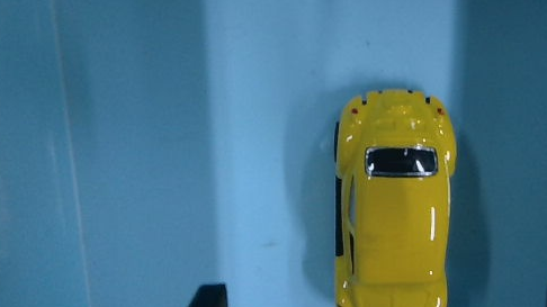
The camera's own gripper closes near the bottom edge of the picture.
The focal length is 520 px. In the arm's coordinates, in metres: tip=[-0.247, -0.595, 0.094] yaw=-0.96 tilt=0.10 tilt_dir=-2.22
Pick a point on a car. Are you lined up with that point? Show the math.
Car: pixel (394, 138)
Going straight down, the gripper lands at: (374, 236)
Offset right in the picture ≈ 0.008 m
Offset up in the picture ≈ 0.038 m
Picture right, in the arm's axes = (cos(yaw), sin(yaw)) = (cos(-0.96), sin(-0.96)) = (0.574, -0.819)
Picture up, in the arm's axes = (-sin(yaw), cos(yaw)) = (0.819, 0.574)
Move = offset right × picture right + offset up × picture up = 0.008 × (0.574, -0.819) + 0.038 × (0.819, 0.574) = (0.036, 0.015) m
Target = tip + move = (-0.247, -0.595) + (0.036, 0.015) = (-0.211, -0.580) m
Length of the move = √(0.036² + 0.015²) = 0.039 m
Lined up (within 0.02 m)? 0.039 ≥ 0.02, so no
